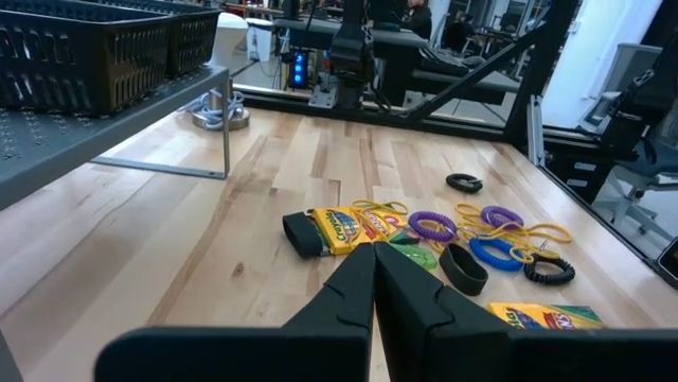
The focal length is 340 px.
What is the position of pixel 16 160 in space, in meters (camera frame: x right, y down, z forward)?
(-0.150, -0.016, 0.156)

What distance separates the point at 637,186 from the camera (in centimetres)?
198.9

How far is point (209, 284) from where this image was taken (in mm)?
285

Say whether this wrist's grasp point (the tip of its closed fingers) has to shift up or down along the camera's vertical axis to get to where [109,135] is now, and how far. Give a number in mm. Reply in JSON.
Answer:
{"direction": "up", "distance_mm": 55}

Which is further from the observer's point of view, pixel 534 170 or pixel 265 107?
pixel 265 107

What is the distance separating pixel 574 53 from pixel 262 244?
401.5cm

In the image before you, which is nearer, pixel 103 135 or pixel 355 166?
pixel 103 135

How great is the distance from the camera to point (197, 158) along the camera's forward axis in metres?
0.48

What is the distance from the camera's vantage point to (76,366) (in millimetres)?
213

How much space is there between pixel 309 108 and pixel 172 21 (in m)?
0.47

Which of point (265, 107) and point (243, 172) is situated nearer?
point (243, 172)

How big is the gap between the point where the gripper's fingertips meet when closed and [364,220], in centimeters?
27.3

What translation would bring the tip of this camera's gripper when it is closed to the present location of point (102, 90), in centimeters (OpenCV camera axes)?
(-15.6, -8.3, 9.7)

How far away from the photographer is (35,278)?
26.8 centimetres

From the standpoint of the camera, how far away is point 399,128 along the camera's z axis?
73.4cm

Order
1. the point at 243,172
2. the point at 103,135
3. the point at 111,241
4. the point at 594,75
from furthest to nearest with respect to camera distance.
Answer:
1. the point at 594,75
2. the point at 243,172
3. the point at 111,241
4. the point at 103,135

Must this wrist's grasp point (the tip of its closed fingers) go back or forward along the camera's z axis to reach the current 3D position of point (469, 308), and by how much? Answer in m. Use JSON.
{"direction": "back", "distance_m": 0.045}

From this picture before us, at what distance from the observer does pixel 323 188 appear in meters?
0.46

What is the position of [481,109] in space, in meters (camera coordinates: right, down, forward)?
(0.444, -0.271, 1.087)

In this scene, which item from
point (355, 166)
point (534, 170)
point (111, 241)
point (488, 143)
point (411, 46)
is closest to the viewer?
point (111, 241)

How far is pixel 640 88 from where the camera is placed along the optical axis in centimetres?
68.4

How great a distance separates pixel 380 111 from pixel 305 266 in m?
0.52

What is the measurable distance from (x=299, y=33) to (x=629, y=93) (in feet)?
2.82

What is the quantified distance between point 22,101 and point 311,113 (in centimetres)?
55.6

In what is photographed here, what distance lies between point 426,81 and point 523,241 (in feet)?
2.64

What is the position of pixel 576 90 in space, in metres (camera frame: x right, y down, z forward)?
(2.277, -1.011, 3.291)

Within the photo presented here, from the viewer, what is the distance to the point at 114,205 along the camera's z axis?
364mm
